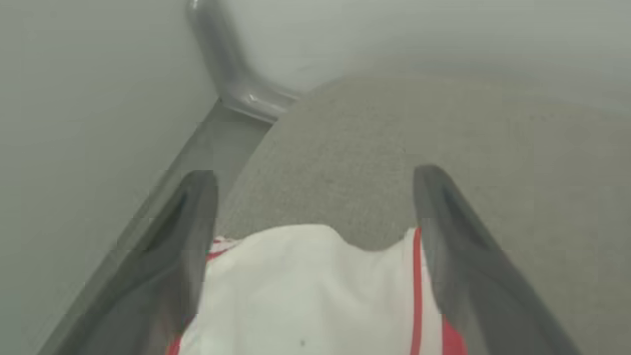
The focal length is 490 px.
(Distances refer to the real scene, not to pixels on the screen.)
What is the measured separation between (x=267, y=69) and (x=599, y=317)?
0.552 m

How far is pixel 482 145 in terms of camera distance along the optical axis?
320 mm

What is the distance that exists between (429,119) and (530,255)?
0.397ft

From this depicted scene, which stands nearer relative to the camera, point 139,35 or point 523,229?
point 523,229

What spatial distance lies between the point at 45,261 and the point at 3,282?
1.76 inches

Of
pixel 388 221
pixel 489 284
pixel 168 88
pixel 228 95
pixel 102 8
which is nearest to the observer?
pixel 489 284

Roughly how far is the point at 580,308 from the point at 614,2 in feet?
0.951

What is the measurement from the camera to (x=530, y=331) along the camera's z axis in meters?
0.064

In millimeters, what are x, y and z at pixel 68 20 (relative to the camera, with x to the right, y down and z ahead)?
(-225, -144, 446)

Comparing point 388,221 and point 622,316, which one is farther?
point 388,221

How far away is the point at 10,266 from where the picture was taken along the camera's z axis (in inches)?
18.89

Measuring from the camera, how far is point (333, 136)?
348 mm

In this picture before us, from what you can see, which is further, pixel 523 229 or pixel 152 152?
pixel 152 152

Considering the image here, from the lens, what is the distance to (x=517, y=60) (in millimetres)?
489

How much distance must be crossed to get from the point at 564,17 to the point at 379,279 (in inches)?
13.45

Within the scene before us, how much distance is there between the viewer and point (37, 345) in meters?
0.544

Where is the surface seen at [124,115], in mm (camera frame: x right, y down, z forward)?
(-211, -70, 550)

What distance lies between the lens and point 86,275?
58.0 centimetres

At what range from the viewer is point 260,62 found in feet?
2.276

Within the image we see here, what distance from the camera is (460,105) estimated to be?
351mm

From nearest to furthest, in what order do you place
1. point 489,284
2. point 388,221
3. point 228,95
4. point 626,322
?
point 489,284 < point 626,322 < point 388,221 < point 228,95

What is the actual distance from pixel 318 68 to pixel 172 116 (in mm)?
198

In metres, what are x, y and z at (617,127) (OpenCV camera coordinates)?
(0.204, -0.034, 0.318)
